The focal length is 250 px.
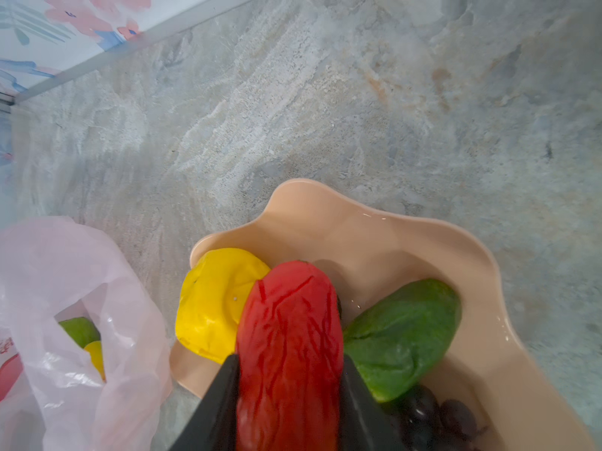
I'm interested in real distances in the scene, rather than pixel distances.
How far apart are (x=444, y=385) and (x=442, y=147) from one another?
149 millimetres

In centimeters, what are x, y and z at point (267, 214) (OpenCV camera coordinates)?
(-2.6, -0.8, 18.6)

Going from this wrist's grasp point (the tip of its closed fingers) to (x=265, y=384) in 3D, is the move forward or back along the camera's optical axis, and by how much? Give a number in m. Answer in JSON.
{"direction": "back", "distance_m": 0.019}

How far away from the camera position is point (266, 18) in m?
0.25

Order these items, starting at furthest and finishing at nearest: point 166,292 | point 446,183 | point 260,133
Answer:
point 166,292 > point 260,133 > point 446,183

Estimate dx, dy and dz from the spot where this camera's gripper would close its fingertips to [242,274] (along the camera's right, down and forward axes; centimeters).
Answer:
(-3.3, -2.2, 6.3)

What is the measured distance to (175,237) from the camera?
298mm

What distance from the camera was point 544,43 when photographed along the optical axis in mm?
166

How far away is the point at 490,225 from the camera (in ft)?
0.58

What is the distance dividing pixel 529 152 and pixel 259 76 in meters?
0.23

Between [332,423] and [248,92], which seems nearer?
[332,423]

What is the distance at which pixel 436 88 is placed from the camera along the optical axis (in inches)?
7.43

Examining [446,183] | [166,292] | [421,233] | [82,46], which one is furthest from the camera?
[82,46]

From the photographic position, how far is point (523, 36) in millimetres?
170

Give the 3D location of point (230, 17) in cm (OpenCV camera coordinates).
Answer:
(-7.5, -20.7, 26.6)

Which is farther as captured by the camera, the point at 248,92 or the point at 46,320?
the point at 248,92

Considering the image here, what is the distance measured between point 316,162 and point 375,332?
0.456 feet

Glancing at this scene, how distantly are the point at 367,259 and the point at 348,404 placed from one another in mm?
120

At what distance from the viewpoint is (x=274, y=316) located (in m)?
0.09

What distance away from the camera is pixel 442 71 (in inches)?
7.37

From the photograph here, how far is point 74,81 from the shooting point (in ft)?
1.27

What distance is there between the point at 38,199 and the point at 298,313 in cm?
59.7

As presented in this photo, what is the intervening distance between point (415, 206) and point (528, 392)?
0.372 ft

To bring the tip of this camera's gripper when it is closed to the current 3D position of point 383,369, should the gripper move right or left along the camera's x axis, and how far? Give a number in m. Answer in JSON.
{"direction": "right", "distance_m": 0.048}

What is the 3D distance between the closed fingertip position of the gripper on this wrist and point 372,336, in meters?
0.06

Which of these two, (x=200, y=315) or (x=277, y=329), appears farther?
(x=200, y=315)

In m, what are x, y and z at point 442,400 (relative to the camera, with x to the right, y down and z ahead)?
(0.087, 0.101, 0.159)
